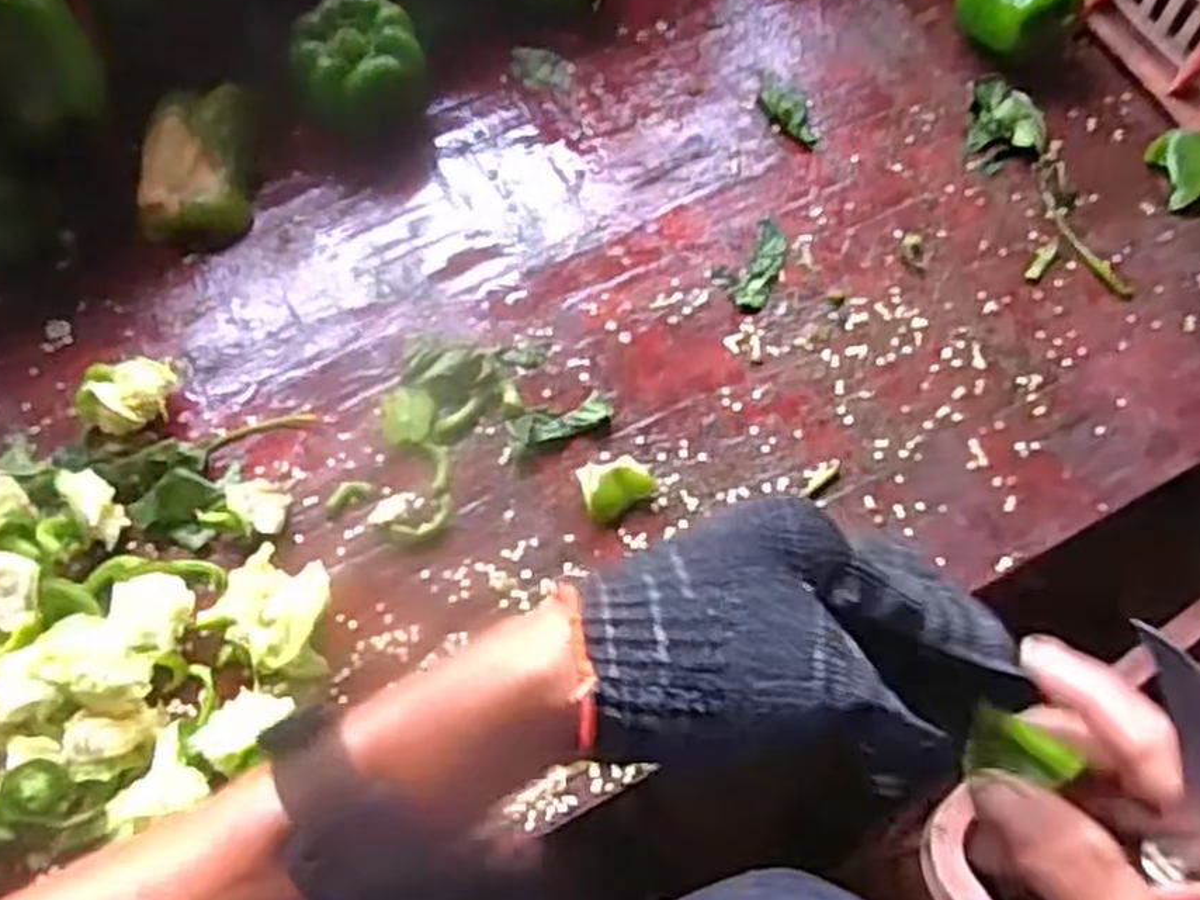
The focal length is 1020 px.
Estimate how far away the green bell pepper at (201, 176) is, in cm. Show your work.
Opposite edges: (194, 91), (194, 247)
Real size ≈ 9.0 cm
Apparent size = 247 - 91 = 156 px
Distance = focal length × real size / apparent size = 1020 × 9.0 / 156 = 58.8 cm
